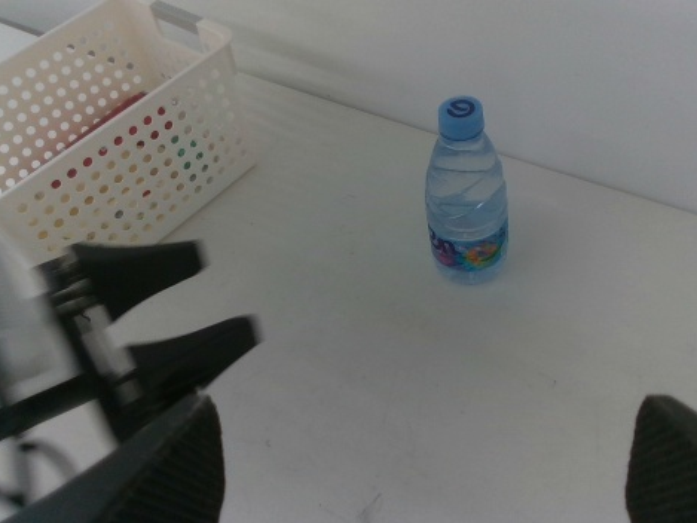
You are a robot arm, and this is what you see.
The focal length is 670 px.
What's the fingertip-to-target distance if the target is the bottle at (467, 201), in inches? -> around 15.1 inches
